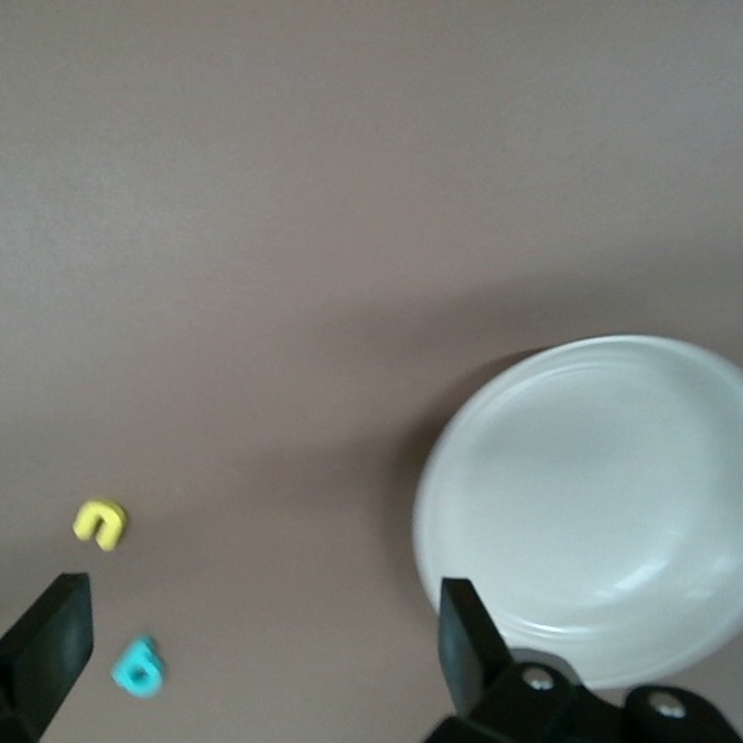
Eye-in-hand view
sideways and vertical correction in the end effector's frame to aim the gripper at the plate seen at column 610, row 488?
The gripper should go 18.0 cm right and 2.4 cm down.
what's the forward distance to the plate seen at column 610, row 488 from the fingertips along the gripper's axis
That'd be 16.6 cm.
